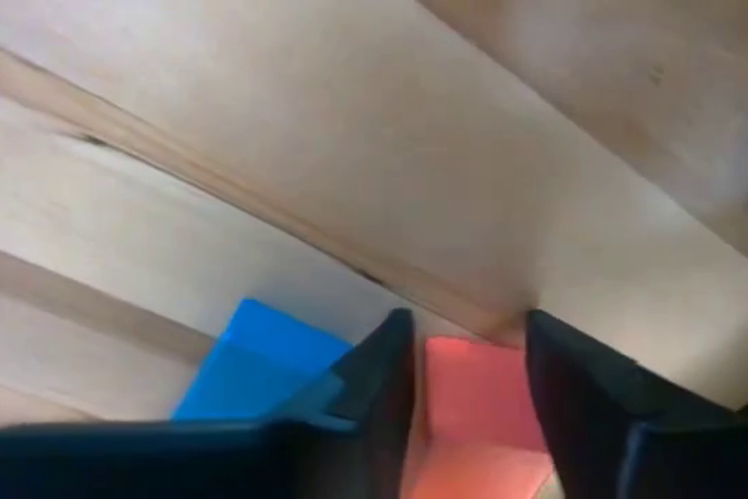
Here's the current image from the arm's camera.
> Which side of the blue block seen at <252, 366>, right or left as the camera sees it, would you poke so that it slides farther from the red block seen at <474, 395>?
right
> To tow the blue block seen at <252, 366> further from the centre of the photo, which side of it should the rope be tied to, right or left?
left
